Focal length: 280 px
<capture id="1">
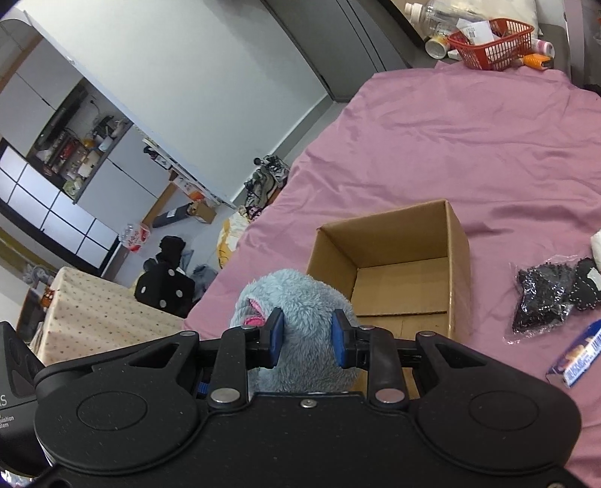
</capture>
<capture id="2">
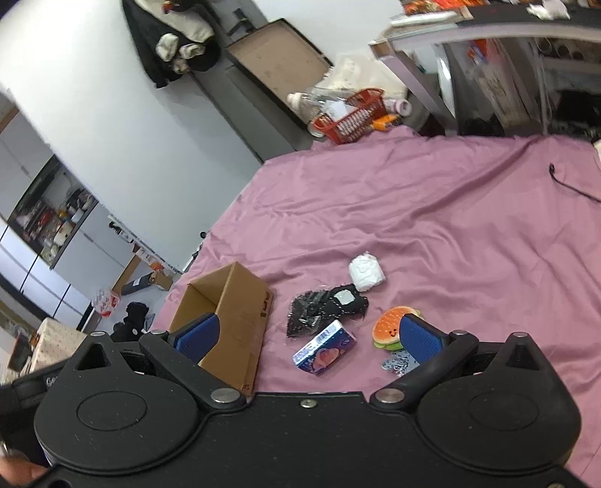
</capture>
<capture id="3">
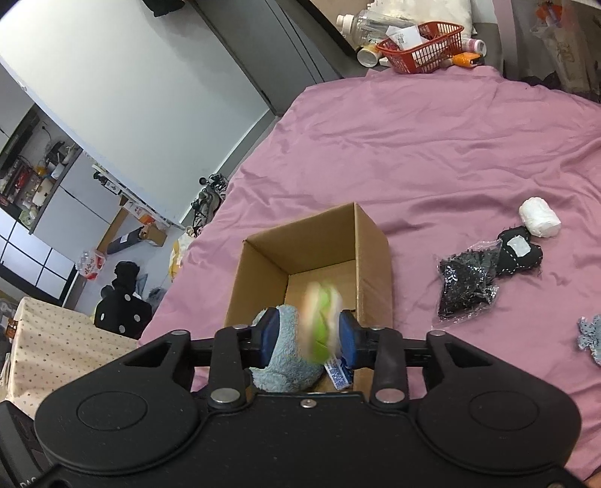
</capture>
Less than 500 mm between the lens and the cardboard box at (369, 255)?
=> yes
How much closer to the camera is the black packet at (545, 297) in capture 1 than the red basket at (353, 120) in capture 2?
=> 479 mm
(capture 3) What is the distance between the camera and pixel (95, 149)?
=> 967 mm
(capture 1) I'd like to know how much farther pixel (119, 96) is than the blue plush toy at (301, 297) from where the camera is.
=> 769 mm
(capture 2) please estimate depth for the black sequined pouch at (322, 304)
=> 366 mm
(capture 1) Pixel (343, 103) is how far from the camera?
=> 1519 mm
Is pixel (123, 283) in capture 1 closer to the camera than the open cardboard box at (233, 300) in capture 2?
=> no
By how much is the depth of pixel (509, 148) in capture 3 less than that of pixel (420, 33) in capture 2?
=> 62 mm
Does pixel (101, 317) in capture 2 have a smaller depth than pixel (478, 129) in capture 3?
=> no
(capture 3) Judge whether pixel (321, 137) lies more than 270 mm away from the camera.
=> yes
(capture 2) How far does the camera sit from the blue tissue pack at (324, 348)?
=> 303 mm
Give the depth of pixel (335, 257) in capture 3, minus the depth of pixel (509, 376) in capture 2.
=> 285 mm
